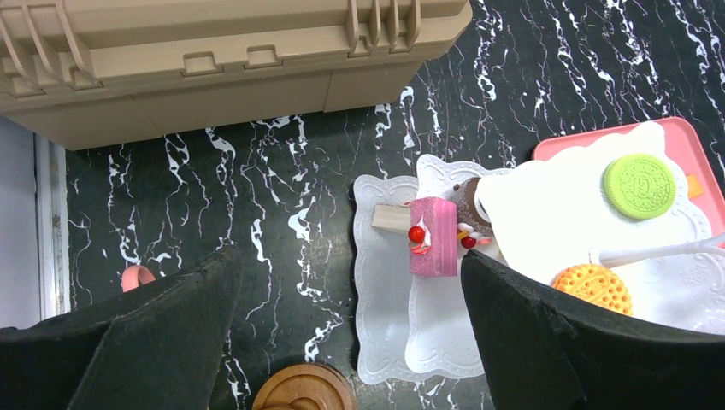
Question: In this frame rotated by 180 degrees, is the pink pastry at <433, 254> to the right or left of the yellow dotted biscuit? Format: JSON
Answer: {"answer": "right"}

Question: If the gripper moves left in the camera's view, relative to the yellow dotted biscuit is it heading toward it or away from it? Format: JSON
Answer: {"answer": "away from it"}

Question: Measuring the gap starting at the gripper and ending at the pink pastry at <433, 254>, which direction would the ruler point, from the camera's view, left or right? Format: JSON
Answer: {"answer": "right"}

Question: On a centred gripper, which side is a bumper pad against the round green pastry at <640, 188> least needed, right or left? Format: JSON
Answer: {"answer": "left"}

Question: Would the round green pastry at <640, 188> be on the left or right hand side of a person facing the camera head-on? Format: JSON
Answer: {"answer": "left"}

